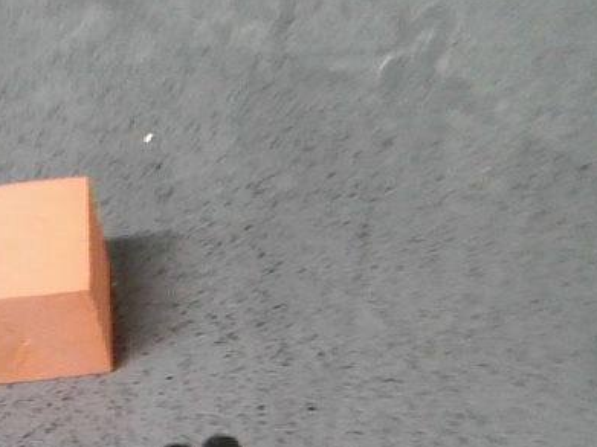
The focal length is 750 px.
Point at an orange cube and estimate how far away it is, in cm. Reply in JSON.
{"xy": [16, 279], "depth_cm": 27.9}
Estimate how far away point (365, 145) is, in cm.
39.9
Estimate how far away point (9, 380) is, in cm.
31.8
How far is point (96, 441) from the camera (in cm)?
30.3
